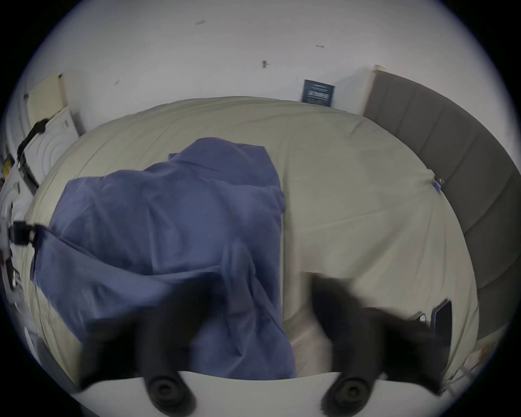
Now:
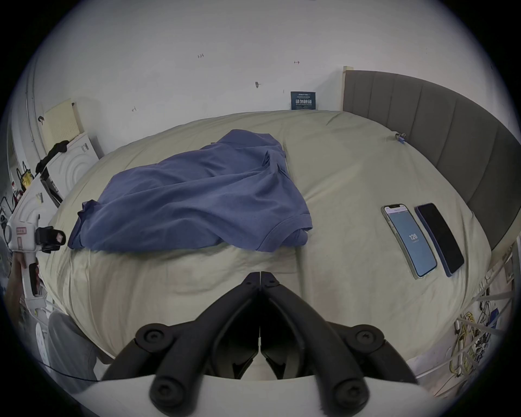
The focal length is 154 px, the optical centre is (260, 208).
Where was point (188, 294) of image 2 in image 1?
out of view
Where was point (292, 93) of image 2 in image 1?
[306, 81]
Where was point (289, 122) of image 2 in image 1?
[297, 123]
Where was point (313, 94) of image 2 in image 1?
[332, 88]
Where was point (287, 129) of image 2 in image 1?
[294, 138]
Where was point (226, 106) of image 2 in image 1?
[222, 86]
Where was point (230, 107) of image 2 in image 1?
[226, 88]
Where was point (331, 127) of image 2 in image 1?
[356, 146]
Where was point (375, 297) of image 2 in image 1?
out of view
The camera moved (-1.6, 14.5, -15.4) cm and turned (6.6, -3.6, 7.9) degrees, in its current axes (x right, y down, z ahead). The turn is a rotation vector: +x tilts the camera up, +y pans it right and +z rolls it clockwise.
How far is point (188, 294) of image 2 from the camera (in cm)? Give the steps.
Same point in image 1: out of view, so can't triangulate
Depth ≈ 16.1 cm
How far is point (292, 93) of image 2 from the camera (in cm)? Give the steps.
Same point in image 1: (306, 81)
Lens distortion: too large to triangulate
Depth ≈ 83.9 cm
